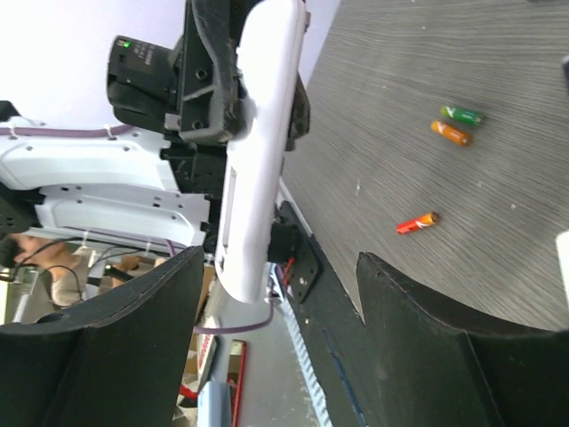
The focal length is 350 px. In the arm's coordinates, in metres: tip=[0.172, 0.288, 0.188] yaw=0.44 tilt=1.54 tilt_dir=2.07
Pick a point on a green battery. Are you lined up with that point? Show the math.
Green battery: at (457, 113)
Spot straight below the gripper: (535, 317)
Gap right in the image ≈ 0.016 m, after correcting for the viewing angle (in raw pixels, the point is left of the landing spot)
Gap up in the image ≈ 0.167 m
Image right, in the arm's axes = (cos(yaw), sin(yaw)) = (cos(0.44), sin(0.44)) = (0.905, 0.426)
Image up, in the arm's axes = (-sin(yaw), cos(yaw)) = (-0.426, 0.905)
Move = gap right * image right + gap up * image up = 0.016 * (0.905, 0.426) + 0.167 * (-0.426, 0.905) = (-0.057, 0.158) m
Goal = tip + move = (0.172, 0.288) + (-0.057, 0.158) = (0.115, 0.446) m
Distance to move = sqrt((-0.057)^2 + 0.158^2) = 0.168 m
Lined up (within 0.02 m)? 0.168 >= 0.02, so no
